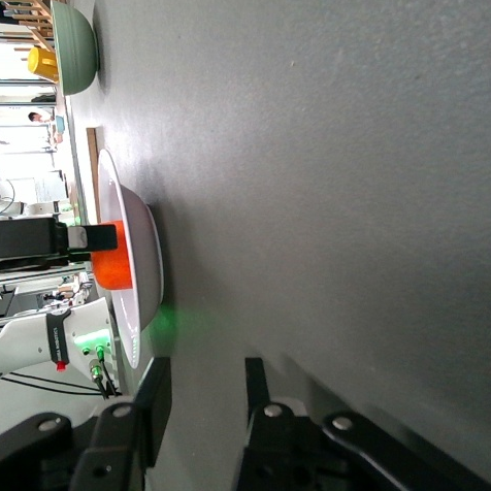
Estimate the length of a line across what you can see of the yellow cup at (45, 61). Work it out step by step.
True size ≈ 6.5 cm
Edges: (40, 75), (50, 51)
Size in the image = √((50 - 40)² + (75 - 51)²) = 26 px
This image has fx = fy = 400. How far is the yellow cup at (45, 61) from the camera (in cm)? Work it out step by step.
Distance from the camera = focal length · true size / size in the image = 400 · 6.5 / 26 = 100.0 cm
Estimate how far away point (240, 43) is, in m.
0.17
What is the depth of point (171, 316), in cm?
36.1
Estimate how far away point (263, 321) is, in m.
0.19
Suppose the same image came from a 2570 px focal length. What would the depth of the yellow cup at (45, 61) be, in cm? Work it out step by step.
Distance from the camera = focal length · true size / size in the image = 2570 · 6.5 / 26 = 642.5 cm
